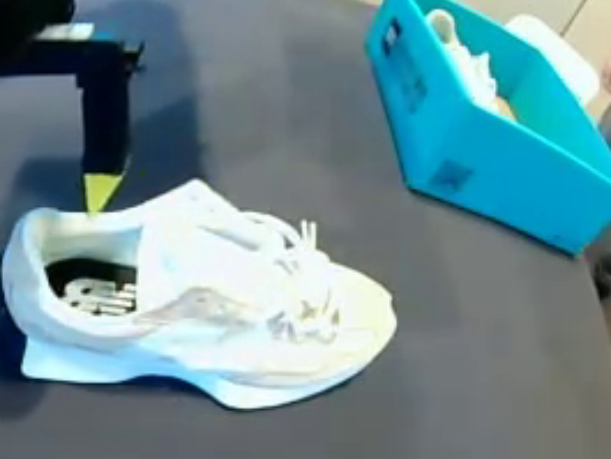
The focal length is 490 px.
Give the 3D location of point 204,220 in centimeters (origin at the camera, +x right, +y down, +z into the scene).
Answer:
(-6.4, -0.6, 30.6)

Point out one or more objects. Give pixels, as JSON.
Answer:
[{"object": "laces", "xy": [291, 264]}]

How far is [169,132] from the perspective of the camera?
1.623 feet

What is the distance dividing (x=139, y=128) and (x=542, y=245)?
1.746ft

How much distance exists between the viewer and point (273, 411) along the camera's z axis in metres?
0.343

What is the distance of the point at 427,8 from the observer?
29.20 inches

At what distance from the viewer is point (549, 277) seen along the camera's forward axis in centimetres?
59.1

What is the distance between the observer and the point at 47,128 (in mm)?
449

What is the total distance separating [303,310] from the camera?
0.310 meters

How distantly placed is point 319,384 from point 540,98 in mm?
699

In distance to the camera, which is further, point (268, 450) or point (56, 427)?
point (268, 450)

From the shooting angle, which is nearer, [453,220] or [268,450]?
[268,450]

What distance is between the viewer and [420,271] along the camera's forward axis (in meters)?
0.493

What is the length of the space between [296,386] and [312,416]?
0.037 m

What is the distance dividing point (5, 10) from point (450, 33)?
703 millimetres

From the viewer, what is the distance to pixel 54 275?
297mm

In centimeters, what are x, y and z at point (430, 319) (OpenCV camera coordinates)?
(12.3, 8.0, 45.8)

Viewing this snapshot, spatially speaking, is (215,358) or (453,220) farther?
(453,220)
